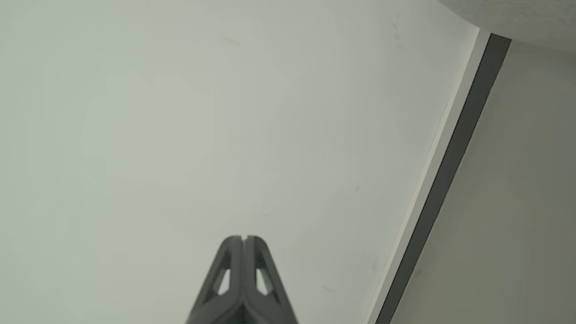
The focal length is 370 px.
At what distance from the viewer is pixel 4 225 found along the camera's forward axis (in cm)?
66.9

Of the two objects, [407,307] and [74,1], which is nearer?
[74,1]

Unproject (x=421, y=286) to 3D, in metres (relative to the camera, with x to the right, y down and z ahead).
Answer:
(0.309, 0.286, 0.843)

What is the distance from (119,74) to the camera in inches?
23.97

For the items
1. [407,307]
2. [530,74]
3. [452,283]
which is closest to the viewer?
[530,74]

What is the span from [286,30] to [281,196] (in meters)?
0.303

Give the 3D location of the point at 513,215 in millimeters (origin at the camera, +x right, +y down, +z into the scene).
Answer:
(374, 90, 637)

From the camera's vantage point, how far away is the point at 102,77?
606 mm

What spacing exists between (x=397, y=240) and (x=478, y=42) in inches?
16.22

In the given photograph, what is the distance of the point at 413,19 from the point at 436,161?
26.4 centimetres

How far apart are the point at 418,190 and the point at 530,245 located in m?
0.239

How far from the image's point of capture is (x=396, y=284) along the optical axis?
0.885 metres

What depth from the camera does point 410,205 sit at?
80.7 centimetres

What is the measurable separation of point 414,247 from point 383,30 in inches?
18.37

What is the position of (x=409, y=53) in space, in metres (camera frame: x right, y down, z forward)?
(0.203, -0.180, 0.678)

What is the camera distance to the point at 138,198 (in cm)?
69.9

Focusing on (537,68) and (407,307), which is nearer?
(537,68)

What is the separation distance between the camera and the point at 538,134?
24.31 inches

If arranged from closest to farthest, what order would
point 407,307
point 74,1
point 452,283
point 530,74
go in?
point 74,1
point 530,74
point 452,283
point 407,307

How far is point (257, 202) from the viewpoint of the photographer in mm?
746

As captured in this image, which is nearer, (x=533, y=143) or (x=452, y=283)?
(x=533, y=143)

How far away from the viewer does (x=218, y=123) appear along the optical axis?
66.9 centimetres

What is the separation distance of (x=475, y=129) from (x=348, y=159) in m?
0.246
